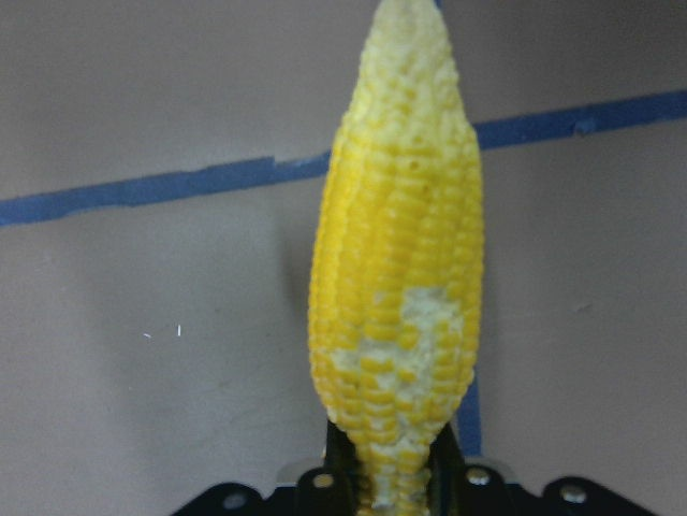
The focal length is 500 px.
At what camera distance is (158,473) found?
0.784 ft

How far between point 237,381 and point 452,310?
135mm

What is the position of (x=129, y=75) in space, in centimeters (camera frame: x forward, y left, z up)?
(19.5, 8.6, 7.1)

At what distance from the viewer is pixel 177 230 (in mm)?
210

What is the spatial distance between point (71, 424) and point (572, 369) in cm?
23.5

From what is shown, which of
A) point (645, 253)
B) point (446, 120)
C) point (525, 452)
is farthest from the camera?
point (525, 452)

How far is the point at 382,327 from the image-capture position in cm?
12.4

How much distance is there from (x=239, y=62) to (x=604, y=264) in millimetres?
176

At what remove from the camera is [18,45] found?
0.627ft

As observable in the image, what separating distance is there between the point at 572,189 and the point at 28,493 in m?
0.29

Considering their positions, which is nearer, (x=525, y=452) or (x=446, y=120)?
(x=446, y=120)

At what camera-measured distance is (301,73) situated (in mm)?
197

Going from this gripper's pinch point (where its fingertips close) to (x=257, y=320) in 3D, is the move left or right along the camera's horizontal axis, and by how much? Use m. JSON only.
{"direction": "left", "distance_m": 0.053}

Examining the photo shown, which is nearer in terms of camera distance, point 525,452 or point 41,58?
point 41,58

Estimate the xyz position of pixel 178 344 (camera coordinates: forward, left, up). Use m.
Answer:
(0.223, 0.076, -0.039)

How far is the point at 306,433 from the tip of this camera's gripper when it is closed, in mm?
86

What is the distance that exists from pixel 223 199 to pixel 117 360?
0.09 meters

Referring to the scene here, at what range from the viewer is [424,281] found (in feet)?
0.40

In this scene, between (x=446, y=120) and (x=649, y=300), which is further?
(x=649, y=300)

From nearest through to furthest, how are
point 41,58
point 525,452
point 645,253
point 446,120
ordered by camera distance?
point 446,120 < point 41,58 < point 645,253 < point 525,452

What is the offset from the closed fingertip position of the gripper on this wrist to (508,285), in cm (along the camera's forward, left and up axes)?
(5.8, -5.9, 4.6)

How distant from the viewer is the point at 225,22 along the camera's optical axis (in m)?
0.19

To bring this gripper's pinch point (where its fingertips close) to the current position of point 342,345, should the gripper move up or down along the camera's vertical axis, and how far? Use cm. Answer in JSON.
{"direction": "up", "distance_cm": 3.6}

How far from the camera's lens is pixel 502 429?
0.776ft

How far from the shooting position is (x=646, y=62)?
0.649ft

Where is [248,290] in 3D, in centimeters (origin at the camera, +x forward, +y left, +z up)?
(21.8, 4.4, -1.5)

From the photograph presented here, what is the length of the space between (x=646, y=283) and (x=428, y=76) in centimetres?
16.5
